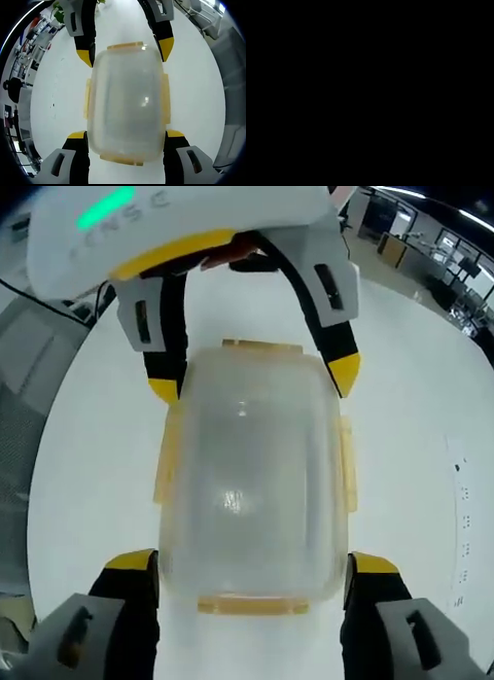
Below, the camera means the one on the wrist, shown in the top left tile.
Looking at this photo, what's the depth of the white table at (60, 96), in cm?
23.7 centimetres
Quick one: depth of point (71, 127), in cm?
19.7 centimetres
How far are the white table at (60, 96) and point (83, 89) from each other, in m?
0.119 metres
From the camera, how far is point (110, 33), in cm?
23.9 centimetres
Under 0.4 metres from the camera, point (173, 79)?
yes
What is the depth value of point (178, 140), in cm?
6.4 centimetres
